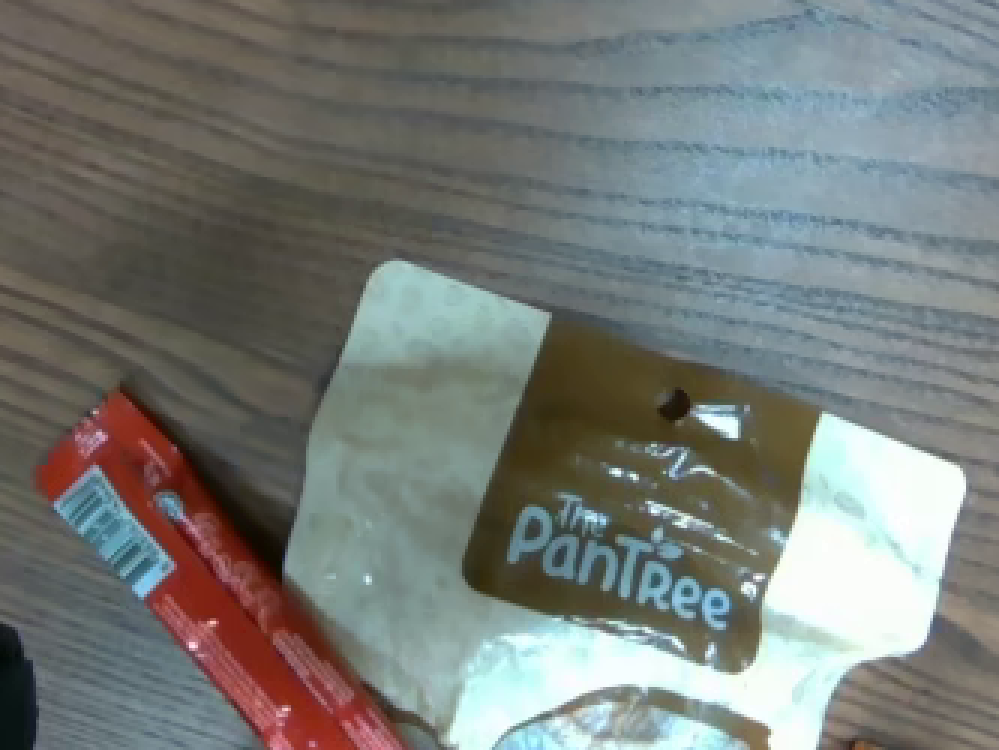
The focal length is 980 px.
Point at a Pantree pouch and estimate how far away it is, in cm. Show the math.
Location: (610, 547)
Edges: (301, 504), (833, 692)
Apparent size = √((833 - 301)² + (692 - 504)²) = 564 px
True size ≈ 13.6 cm
Distance = focal length · true size / apparent size = 980 · 13.6 / 564 = 23.6 cm
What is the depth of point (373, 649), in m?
0.23
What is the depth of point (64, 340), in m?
0.23
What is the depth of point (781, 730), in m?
0.23
